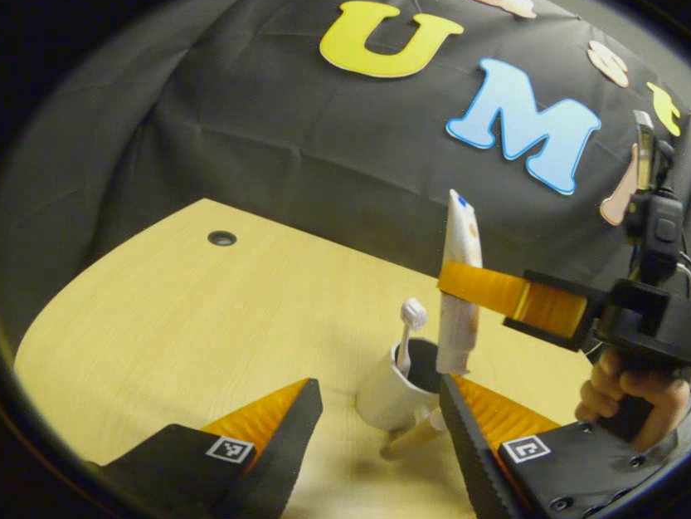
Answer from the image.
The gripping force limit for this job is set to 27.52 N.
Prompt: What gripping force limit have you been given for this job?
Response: My gripping force limit for this job is 27.52 N.

Prompt: what is distance of the point at 373,359 to the camera
[mm]
Response: ~366 mm

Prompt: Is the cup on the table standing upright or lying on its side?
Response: Standing upright

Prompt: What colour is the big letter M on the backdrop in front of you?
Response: The letter M is light blue with a darker blue edge.

Prompt: Need depth of the cup @ 396,385 from the camera. [mm]
Response: ~222 mm

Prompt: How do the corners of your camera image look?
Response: Dark, with a rounded fisheye border

